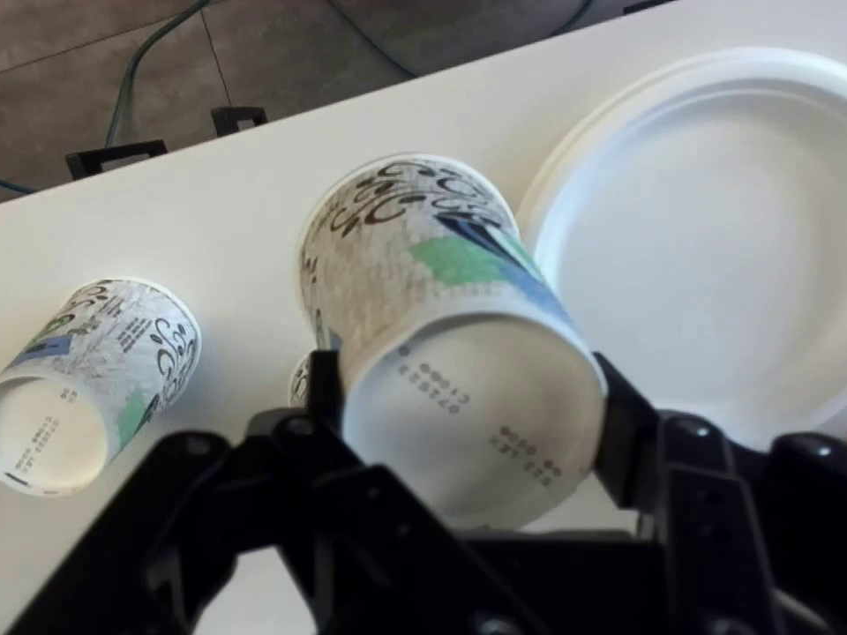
[INFO] estimated width of the held cup (cm): 5.6
